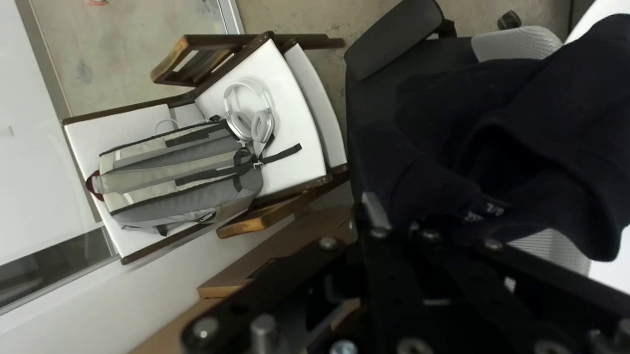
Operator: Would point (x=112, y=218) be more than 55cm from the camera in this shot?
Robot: Yes.
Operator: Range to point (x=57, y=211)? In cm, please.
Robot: 128.5cm.
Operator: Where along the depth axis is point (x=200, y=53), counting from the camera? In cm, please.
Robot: 102.6cm.
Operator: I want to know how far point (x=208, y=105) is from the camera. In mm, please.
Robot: 1263mm.
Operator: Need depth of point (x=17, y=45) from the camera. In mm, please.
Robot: 2250mm.
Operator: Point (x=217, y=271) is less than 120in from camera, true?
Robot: Yes.
